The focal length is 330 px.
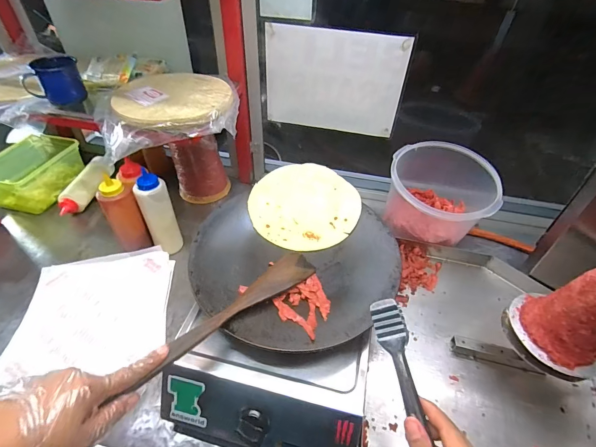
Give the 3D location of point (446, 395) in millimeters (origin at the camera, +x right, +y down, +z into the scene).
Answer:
(227, 264, 505)

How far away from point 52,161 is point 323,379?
0.912 m

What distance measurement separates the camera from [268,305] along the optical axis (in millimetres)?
482

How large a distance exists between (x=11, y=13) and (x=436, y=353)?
1.200 metres

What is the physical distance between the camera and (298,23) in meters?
0.661

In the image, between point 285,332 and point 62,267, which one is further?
point 62,267

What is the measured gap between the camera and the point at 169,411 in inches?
18.42

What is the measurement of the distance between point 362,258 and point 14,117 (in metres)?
0.688

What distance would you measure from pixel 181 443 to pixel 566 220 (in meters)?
0.713

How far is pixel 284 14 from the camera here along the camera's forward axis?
2.158 ft

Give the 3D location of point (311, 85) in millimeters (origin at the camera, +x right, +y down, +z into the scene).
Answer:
(30, -306, 731)

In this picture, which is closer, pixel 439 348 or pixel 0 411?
pixel 0 411

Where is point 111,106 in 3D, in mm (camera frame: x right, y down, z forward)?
(-340, -213, 601)

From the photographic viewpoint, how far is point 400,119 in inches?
41.59

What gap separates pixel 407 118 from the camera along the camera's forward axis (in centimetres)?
104.1

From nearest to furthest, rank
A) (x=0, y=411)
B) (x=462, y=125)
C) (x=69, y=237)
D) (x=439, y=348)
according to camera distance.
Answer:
(x=0, y=411), (x=439, y=348), (x=69, y=237), (x=462, y=125)

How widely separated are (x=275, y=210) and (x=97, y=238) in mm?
484

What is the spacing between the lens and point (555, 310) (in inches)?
16.87

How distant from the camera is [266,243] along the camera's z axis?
0.575 meters

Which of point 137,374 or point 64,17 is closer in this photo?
point 137,374

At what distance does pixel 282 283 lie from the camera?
1.630ft

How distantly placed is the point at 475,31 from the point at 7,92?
5.056 ft

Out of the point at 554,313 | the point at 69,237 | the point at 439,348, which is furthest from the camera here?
the point at 69,237
